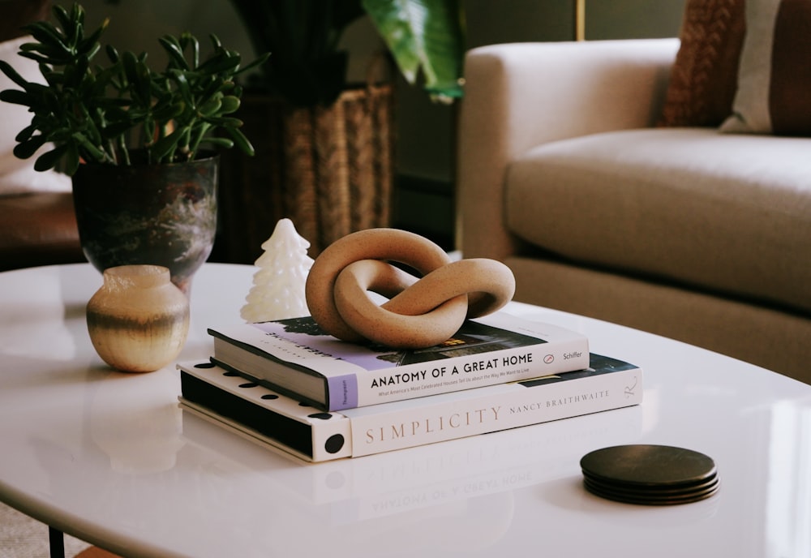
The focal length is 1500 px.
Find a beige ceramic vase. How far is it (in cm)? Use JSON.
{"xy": [138, 318], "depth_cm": 125.9}
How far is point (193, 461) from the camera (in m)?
1.083
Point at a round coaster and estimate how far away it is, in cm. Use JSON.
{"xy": [650, 474], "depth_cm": 101.9}
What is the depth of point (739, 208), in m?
1.886
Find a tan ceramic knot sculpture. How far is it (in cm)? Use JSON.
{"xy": [402, 289], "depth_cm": 122.6}
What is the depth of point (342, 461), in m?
1.077
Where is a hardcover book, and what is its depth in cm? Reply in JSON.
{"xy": [401, 415], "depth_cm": 109.1}
